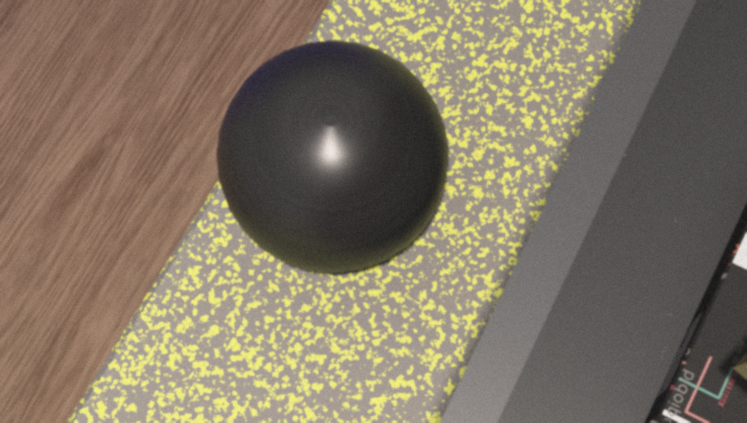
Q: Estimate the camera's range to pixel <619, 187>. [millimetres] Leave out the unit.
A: 458
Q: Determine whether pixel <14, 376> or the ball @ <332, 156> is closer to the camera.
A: ball @ <332, 156>
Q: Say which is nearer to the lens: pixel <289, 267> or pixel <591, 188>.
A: pixel <591, 188>
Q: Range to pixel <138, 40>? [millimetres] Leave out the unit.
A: 1429
